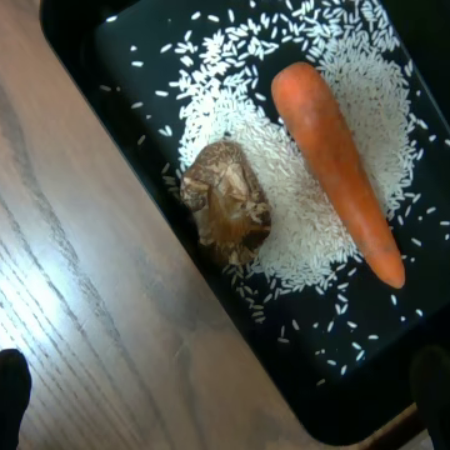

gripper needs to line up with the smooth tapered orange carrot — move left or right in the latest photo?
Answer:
Right.
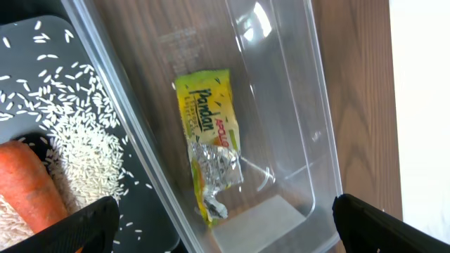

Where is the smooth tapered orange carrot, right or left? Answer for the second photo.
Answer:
Left.
